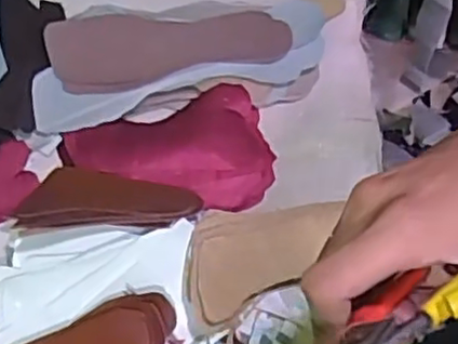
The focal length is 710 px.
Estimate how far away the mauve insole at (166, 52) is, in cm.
78.1
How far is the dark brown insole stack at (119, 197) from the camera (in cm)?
70.8
